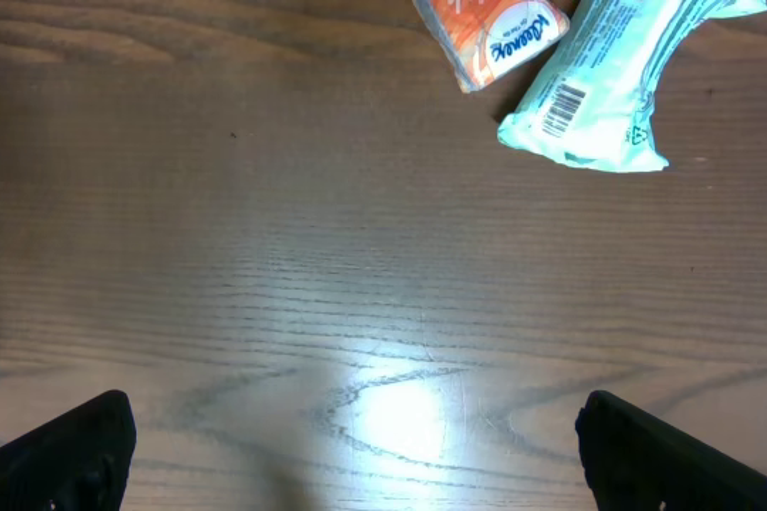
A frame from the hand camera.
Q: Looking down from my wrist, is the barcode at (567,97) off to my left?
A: No
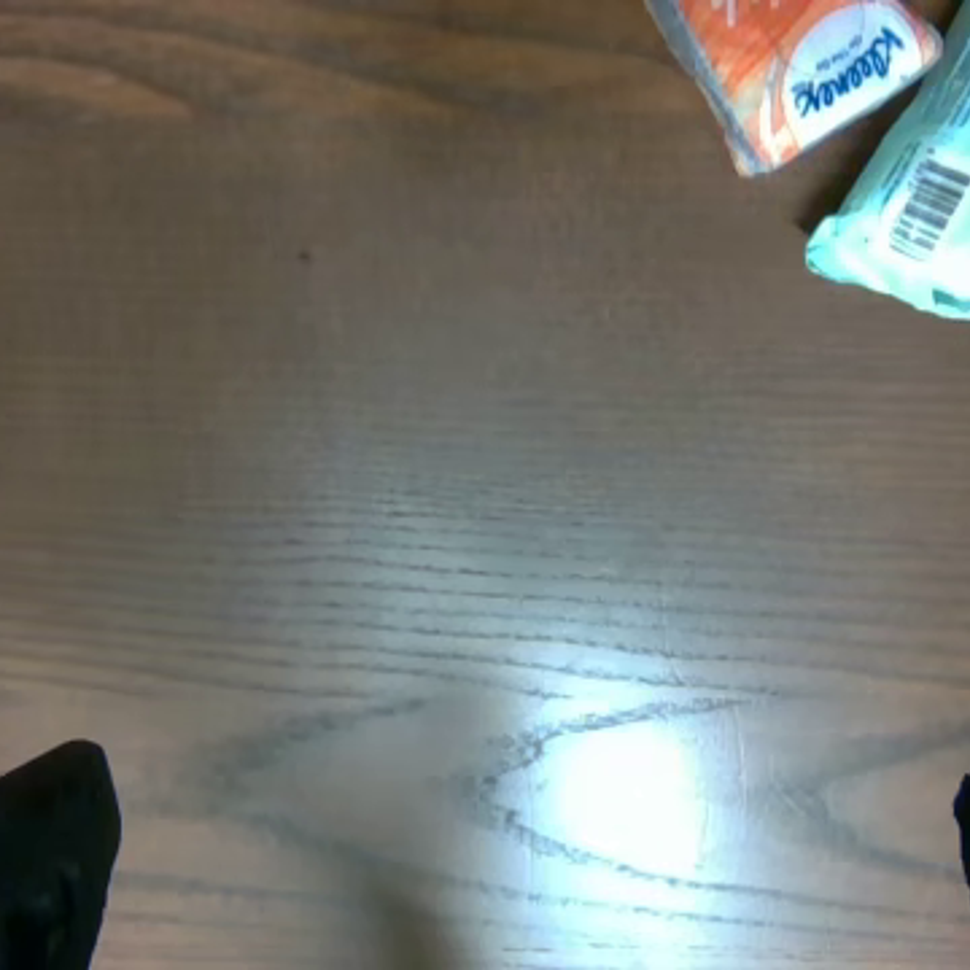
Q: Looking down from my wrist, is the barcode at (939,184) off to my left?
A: No
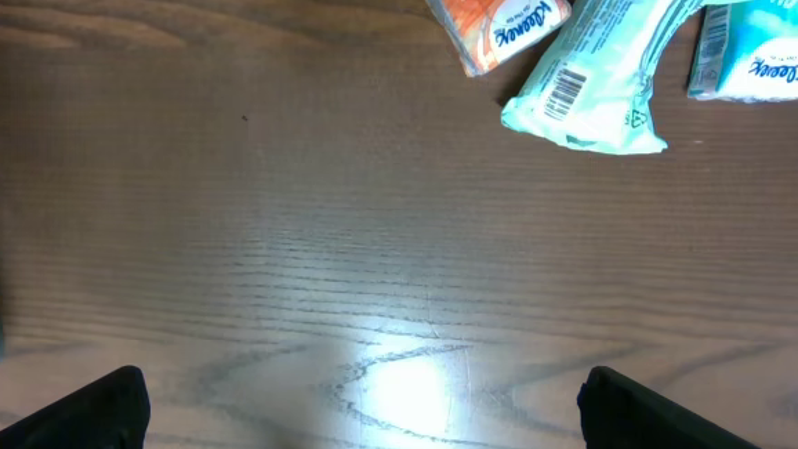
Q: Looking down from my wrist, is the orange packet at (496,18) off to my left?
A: No
